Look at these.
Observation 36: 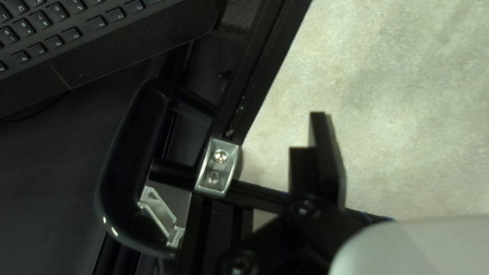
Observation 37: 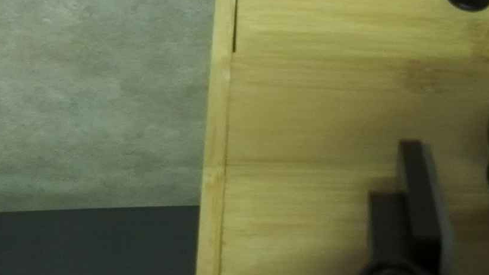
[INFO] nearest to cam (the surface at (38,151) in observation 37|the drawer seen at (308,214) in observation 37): The drawer seen at (308,214) in observation 37
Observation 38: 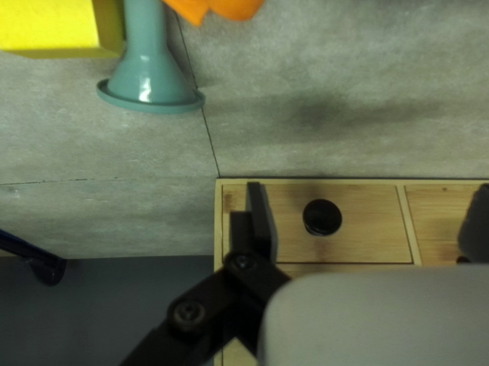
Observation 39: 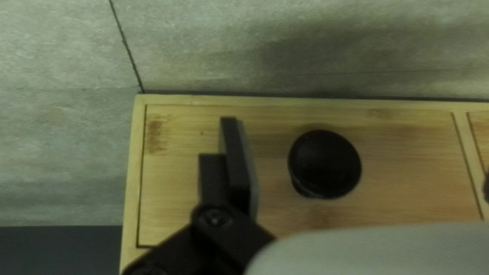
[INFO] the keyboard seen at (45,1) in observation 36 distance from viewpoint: 38.2 cm
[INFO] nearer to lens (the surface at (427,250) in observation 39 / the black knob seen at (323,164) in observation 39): The surface at (427,250) in observation 39
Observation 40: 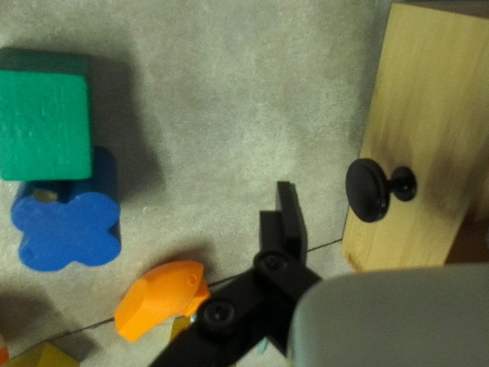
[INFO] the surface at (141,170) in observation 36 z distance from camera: 32.0 cm
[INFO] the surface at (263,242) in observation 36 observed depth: 10.5 cm
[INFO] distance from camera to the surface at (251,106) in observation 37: 18.0 cm
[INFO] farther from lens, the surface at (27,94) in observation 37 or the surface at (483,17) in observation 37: The surface at (27,94) in observation 37
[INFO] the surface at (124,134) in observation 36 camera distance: 34.0 cm
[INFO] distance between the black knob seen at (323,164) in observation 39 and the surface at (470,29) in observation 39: 8.1 cm
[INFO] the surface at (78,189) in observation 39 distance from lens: 37.6 cm
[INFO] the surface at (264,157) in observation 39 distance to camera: 21.7 cm
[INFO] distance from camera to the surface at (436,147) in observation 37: 17.3 cm
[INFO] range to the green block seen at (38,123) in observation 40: 12.4 cm
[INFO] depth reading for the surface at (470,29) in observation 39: 19.8 cm
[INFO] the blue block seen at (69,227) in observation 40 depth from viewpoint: 14.0 cm
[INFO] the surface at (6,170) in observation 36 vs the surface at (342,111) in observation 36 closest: The surface at (342,111) in observation 36
